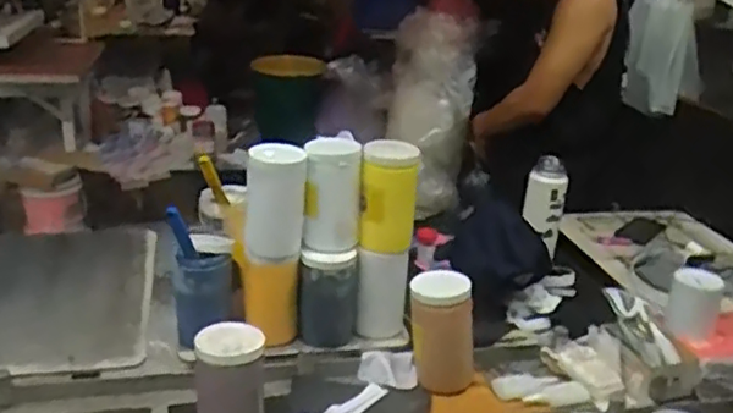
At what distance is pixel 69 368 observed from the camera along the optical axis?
1.213 m

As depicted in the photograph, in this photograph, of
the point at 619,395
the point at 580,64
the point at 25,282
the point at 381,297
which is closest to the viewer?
the point at 619,395

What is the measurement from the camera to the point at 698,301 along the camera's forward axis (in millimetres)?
1278

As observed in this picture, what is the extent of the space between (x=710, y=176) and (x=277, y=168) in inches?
69.16

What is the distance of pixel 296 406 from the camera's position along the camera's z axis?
118.0 cm

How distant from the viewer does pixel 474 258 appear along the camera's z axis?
1.270 meters

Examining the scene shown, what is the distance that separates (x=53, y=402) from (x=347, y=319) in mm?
484

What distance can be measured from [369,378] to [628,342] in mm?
425

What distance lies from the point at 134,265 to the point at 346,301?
443mm

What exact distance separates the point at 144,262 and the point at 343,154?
0.504 m

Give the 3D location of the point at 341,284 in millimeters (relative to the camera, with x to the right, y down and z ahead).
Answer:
(-43, 132, 1279)

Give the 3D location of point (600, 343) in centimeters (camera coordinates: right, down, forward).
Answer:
(39.0, 22.9, 125.6)

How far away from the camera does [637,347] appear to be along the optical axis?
121.0 cm

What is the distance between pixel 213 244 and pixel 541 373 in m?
0.600

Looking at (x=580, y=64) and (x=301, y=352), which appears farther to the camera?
(x=580, y=64)

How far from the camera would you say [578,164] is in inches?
77.51

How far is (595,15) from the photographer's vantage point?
1.727 meters

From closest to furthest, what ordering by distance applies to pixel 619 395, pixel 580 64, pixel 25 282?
1. pixel 619 395
2. pixel 25 282
3. pixel 580 64

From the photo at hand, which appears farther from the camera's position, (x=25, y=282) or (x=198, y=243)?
(x=25, y=282)

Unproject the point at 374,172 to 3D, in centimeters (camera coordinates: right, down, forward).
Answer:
(1.3, -5.4, 121.2)

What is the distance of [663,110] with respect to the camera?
2.578 meters

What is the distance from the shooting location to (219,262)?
48.98 inches

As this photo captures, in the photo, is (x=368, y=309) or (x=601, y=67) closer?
(x=368, y=309)
